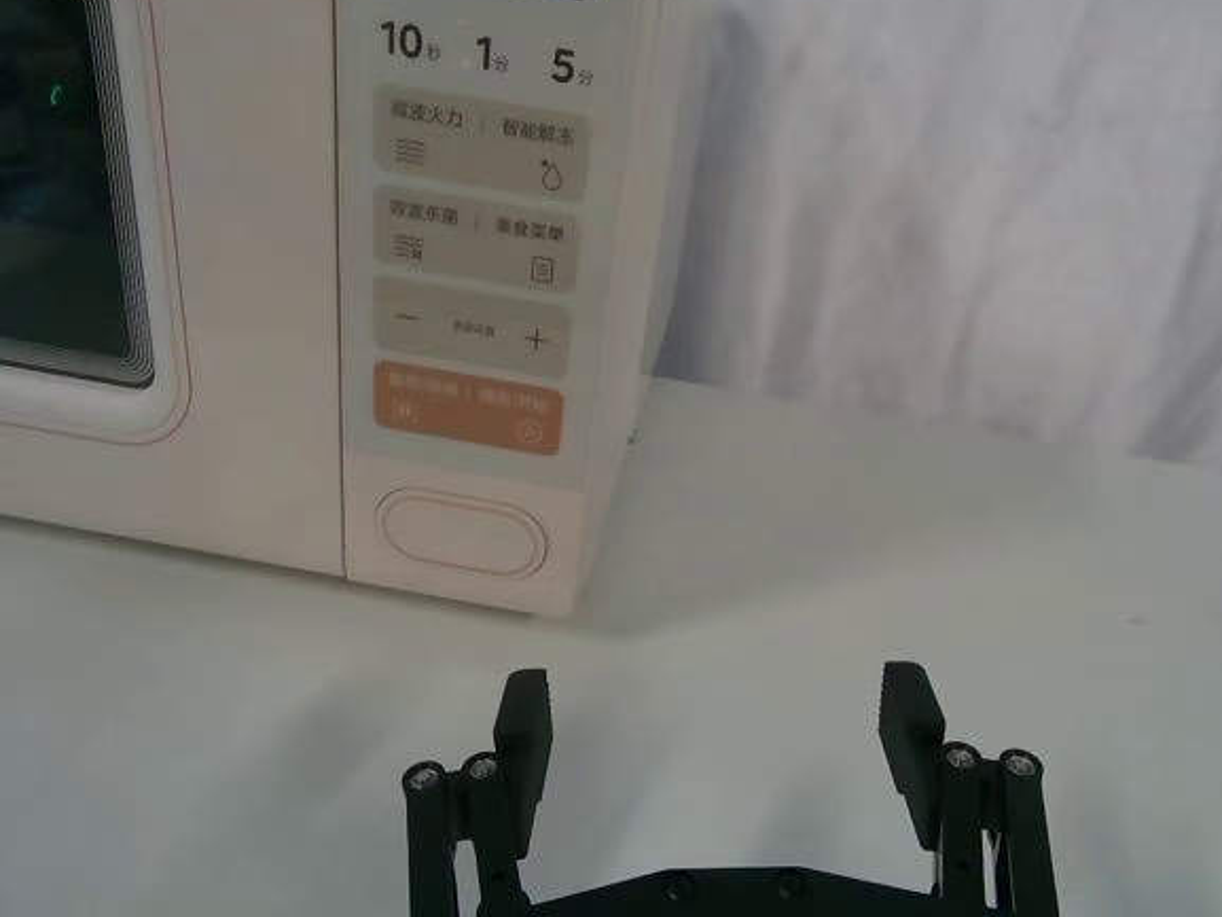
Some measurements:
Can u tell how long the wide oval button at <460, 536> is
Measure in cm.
Approximately 5.6 centimetres.

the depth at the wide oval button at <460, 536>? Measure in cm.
Approximately 27.4 centimetres.

